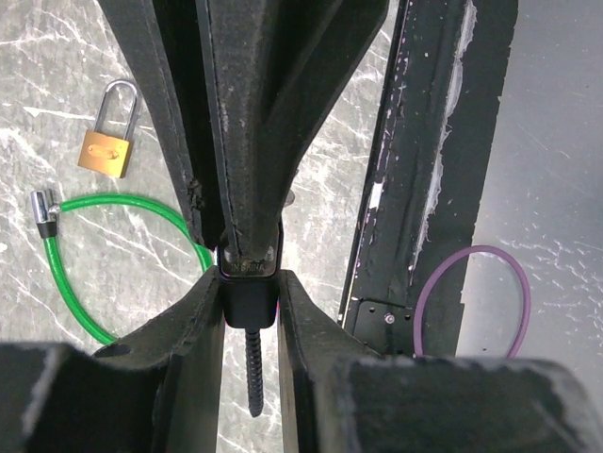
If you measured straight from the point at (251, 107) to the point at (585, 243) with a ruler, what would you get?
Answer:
around 19.6 inches
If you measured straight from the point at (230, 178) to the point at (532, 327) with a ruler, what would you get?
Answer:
around 18.8 inches
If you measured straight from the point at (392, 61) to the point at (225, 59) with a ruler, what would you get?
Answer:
around 17.3 inches
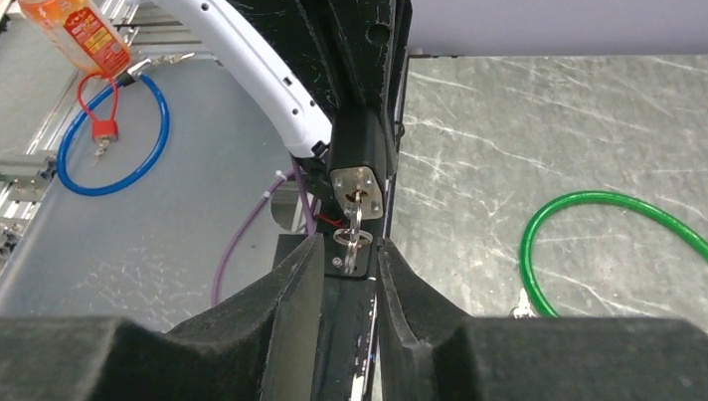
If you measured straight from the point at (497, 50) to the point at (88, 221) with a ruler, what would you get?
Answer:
around 25.3 inches
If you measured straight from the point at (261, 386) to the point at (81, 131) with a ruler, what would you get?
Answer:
around 30.0 inches
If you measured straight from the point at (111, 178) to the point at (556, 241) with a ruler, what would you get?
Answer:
around 23.7 inches
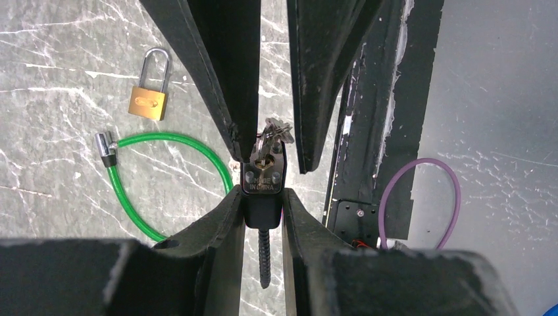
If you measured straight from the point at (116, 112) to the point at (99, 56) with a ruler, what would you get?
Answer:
around 3.8 inches
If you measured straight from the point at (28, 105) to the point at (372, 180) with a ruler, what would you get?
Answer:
around 23.8 inches
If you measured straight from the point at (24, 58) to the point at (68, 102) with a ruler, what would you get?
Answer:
around 4.2 inches
